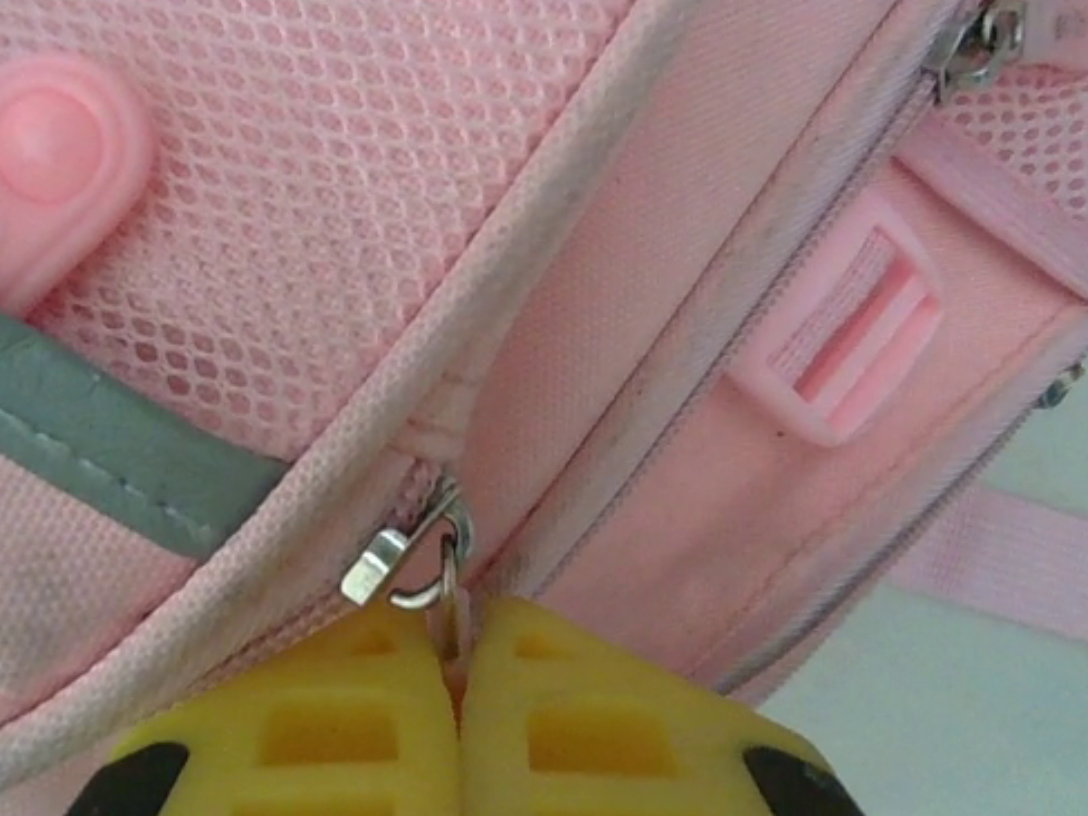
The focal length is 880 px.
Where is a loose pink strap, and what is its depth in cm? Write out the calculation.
Pixel: (1057, 571)
Edge pixels: (1027, 625), (1060, 513)
Apparent size = sqrt((1060 - 1027)^2 + (625 - 513)^2) = 117 px
Physical size ≈ 2.5 cm
Distance from the camera = focal length * physical size / apparent size = 880 * 2.5 / 117 = 18.8 cm
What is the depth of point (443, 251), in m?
0.07
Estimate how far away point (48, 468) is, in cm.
6.4
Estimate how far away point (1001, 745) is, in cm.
18.9
